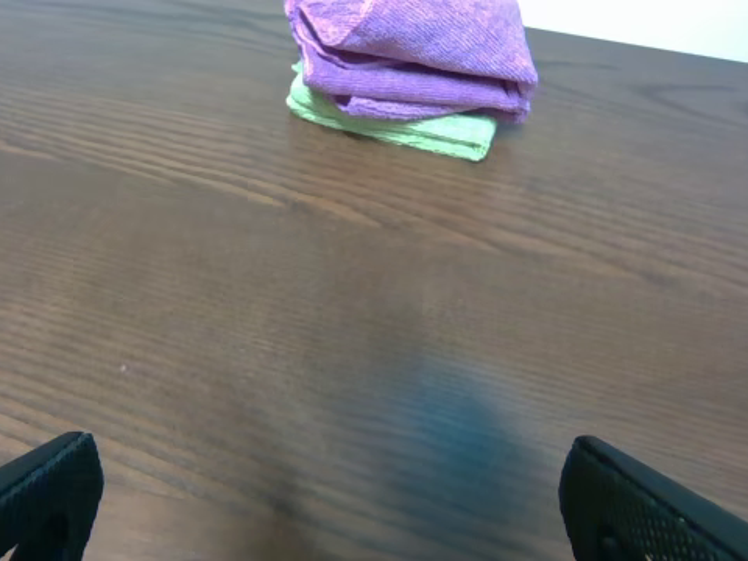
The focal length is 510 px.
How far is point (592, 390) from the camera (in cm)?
24.8
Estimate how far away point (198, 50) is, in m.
0.446
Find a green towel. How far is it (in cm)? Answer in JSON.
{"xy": [455, 134], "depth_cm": 35.3}
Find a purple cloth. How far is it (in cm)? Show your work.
Position in the image: (410, 59)
Edges: (303, 60), (530, 60)
Size in pixels = 530 - 303 = 227 px
Real size ≈ 14.6 cm
Distance = focal length × real size / size in pixels = 510 × 14.6 / 227 = 32.8 cm
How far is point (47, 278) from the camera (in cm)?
27.1
